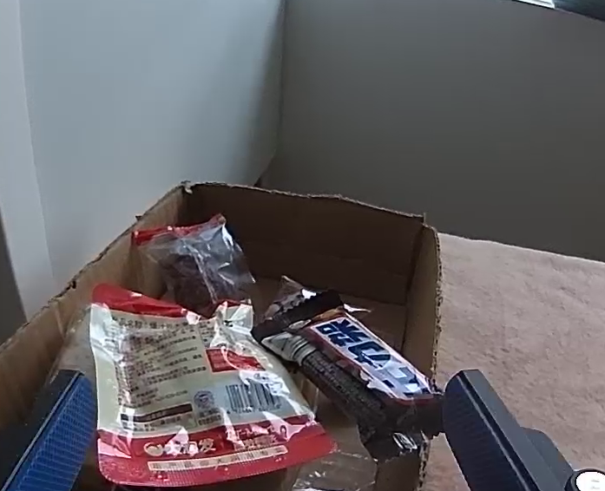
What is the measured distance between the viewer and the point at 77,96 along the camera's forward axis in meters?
0.301

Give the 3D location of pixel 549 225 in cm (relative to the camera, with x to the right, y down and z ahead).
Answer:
(43.4, -3.4, 86.9)

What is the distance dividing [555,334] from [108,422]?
296mm

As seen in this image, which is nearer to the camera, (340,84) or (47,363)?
(47,363)

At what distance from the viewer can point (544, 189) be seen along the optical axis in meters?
0.841

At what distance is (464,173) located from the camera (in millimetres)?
858

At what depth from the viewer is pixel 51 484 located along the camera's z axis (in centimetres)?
8.2

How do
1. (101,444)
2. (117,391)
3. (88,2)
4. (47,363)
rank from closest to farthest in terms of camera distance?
(101,444) < (117,391) < (47,363) < (88,2)

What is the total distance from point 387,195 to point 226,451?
30.58 inches

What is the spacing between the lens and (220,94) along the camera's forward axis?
575 millimetres

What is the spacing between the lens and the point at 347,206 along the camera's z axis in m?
0.335

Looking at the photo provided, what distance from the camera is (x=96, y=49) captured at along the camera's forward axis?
1.024ft

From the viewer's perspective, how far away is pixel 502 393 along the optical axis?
0.286 meters

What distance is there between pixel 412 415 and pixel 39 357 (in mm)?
162

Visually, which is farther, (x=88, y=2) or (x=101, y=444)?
(x=88, y=2)

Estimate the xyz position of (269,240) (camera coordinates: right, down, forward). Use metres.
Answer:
(-0.022, -0.003, 0.355)

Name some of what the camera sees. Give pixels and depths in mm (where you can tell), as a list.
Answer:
- open cardboard box (419, 316)
- red-and-white pouch (193, 385): 180 mm

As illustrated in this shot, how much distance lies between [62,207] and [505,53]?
2.300ft
